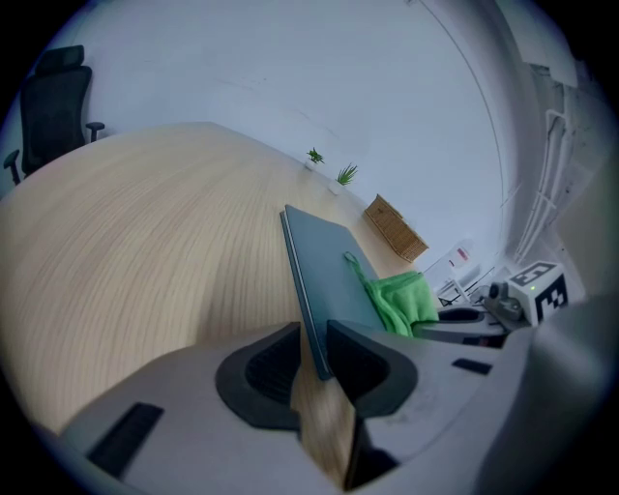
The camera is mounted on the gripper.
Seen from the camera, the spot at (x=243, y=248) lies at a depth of 14.4 cm.
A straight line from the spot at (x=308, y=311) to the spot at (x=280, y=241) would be 9.7 cm long.
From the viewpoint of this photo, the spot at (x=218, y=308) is 9.3 cm away.
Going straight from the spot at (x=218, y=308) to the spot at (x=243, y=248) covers 6.8 cm.
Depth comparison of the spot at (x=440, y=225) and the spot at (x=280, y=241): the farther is the spot at (x=440, y=225).
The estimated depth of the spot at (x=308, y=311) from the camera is 12.4 cm.
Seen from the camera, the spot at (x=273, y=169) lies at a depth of 38.0 cm.
